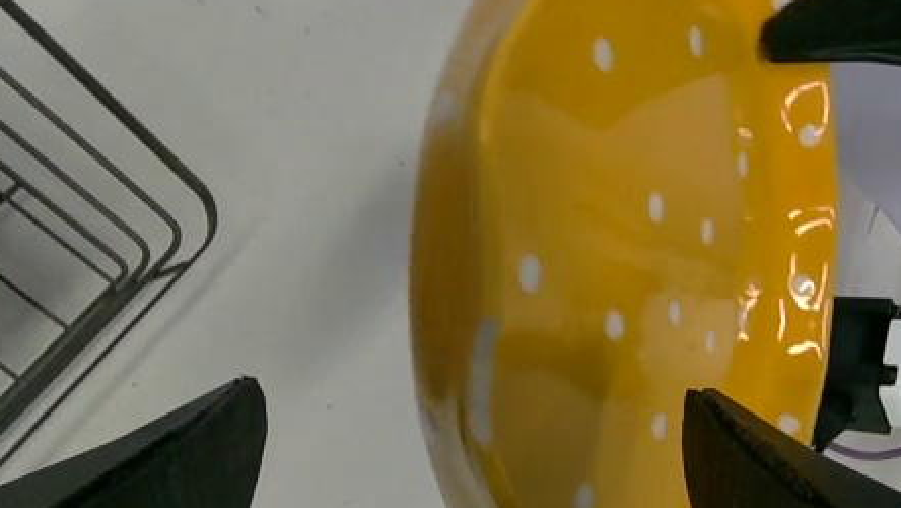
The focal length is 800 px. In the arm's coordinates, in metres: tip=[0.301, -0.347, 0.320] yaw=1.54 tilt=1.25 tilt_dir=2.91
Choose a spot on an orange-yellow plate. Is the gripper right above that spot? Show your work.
Orange-yellow plate: pixel (624, 238)
Where the gripper would land: (470, 398)
Error right in the picture ≈ 0.042 m
Error up in the picture ≈ 0.043 m
Picture right, in the arm's axes = (cos(yaw), sin(yaw)) = (cos(1.54), sin(1.54)) = (0.031, 1.000)
Picture up, in the arm's axes = (-sin(yaw), cos(yaw)) = (-1.000, 0.031)
Move = error right × picture right + error up × picture up = 0.042 × (0.031, 1.000) + 0.043 × (-1.000, 0.031) = (-0.042, 0.043) m
New position = tip + move = (0.301, -0.347) + (-0.042, 0.043) = (0.259, -0.304) m
Distance to move = √((-0.042)² + 0.043²) = 0.060 m
Lined up (within 0.02 m)? 0.060 ≥ 0.02, so no
